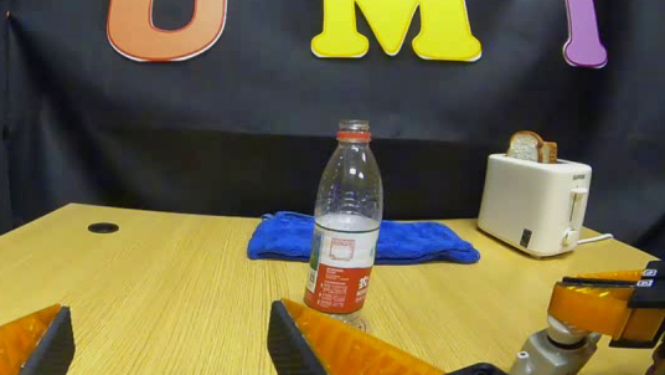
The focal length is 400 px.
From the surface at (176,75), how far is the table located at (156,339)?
About 57.3 centimetres.

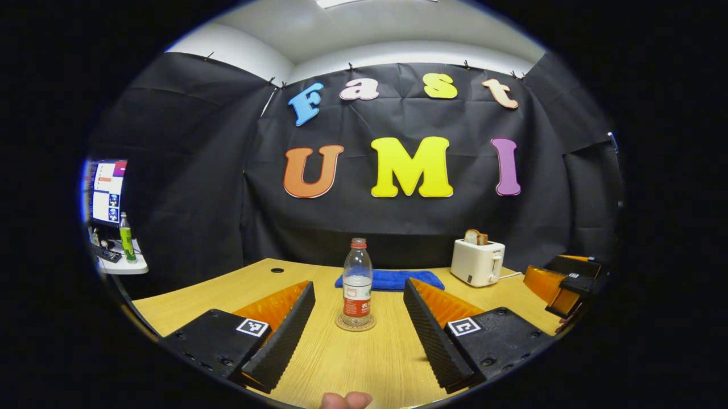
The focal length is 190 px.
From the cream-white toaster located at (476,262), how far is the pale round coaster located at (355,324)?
About 39.8 centimetres.

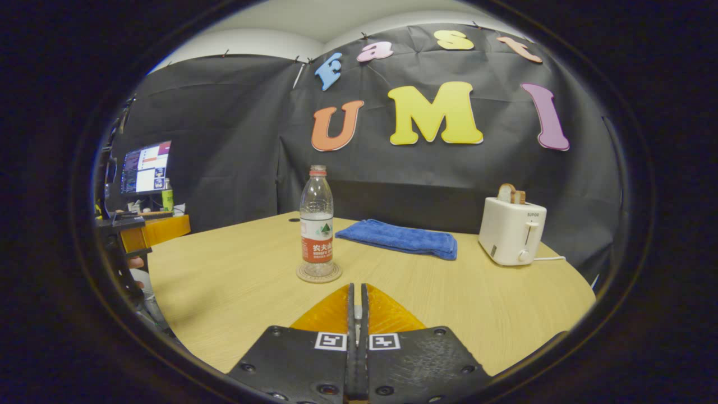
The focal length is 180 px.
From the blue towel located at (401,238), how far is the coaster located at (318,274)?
About 27.2 centimetres.

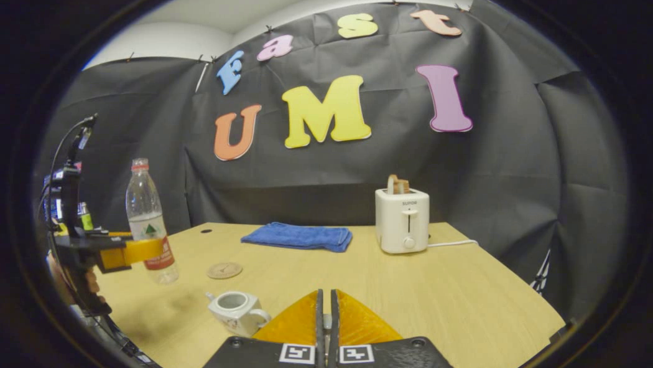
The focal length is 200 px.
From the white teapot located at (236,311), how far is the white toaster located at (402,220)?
About 39.2 centimetres.

